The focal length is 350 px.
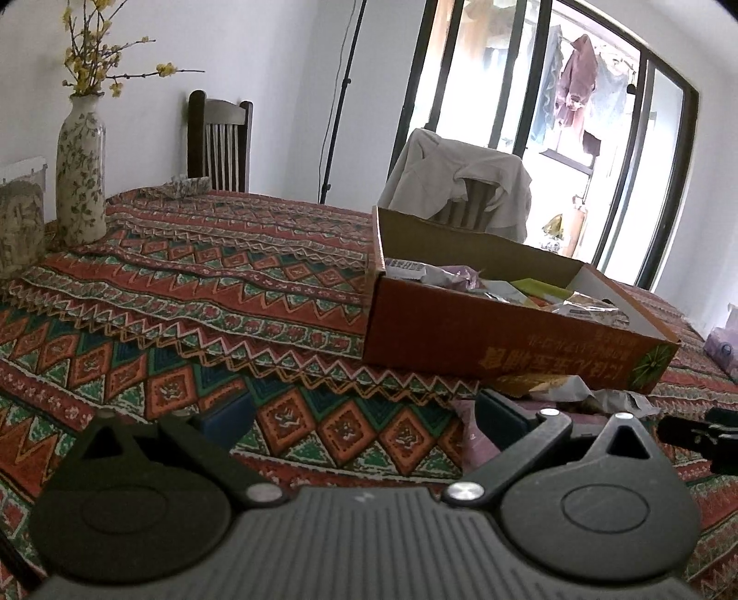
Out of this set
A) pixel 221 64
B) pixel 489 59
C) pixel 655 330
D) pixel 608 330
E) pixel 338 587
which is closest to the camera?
pixel 338 587

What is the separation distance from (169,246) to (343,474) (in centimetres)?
34.3

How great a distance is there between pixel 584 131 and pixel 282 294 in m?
3.858

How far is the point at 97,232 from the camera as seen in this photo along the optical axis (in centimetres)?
33.8

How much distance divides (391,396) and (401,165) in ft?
3.739

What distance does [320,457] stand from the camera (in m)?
0.171

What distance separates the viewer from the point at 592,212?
3.355 metres

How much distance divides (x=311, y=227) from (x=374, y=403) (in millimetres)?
379

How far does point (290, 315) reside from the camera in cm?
28.9

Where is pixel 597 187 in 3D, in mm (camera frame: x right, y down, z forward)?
(2757, -1435, 3252)

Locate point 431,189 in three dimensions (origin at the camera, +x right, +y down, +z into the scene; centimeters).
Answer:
(23.3, -42.6, 117.5)

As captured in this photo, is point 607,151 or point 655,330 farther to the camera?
point 607,151

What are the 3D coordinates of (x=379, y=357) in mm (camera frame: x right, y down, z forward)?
(10, 36, 247)

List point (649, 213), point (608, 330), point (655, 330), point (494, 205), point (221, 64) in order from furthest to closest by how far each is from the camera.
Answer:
point (649, 213) > point (494, 205) > point (221, 64) > point (655, 330) > point (608, 330)

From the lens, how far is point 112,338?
20.4 centimetres

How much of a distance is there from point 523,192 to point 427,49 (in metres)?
1.220

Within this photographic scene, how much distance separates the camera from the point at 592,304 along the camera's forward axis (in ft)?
0.988

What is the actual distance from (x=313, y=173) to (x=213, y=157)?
1053mm

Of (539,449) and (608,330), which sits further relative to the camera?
(608,330)

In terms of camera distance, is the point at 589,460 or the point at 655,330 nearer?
the point at 589,460

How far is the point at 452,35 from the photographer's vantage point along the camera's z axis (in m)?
1.530

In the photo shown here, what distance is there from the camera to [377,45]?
1.517 metres

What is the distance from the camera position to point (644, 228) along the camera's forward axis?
6.927 ft
